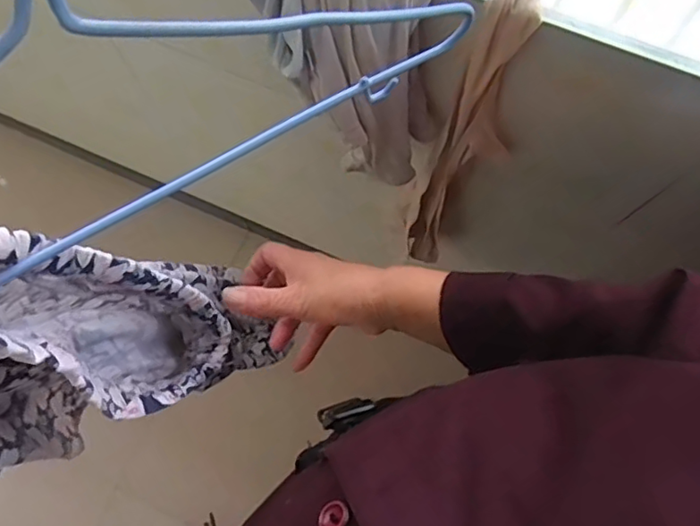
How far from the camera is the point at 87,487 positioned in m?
1.186

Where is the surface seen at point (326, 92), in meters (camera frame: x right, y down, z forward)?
(-0.018, -0.134, 0.446)

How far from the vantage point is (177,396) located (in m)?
0.445

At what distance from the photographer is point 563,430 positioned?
229 mm

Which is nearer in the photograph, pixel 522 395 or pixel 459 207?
pixel 522 395

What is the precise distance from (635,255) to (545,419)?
47.1 centimetres

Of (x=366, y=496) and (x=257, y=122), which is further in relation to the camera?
(x=257, y=122)

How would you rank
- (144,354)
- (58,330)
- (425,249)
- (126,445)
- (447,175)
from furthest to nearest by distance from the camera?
1. (126,445)
2. (425,249)
3. (447,175)
4. (144,354)
5. (58,330)

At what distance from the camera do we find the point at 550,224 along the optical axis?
67.9 centimetres

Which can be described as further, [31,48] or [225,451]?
[225,451]

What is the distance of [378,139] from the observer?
0.501m

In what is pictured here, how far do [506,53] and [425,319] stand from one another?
7.60 inches

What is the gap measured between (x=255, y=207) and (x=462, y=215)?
48.3 centimetres

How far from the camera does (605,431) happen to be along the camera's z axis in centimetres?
22.0

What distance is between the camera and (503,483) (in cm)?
22.1

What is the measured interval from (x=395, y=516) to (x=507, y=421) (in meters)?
0.061

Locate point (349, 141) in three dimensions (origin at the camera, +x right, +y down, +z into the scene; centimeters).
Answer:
(0.0, -10.5, 49.3)

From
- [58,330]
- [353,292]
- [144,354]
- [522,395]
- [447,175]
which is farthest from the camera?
[447,175]

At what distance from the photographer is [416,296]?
40.8 centimetres

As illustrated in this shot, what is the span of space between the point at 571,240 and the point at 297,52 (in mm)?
423

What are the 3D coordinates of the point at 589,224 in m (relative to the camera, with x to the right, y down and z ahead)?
(0.267, -0.045, 0.644)

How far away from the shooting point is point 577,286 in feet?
1.193

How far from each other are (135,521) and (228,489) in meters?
0.185
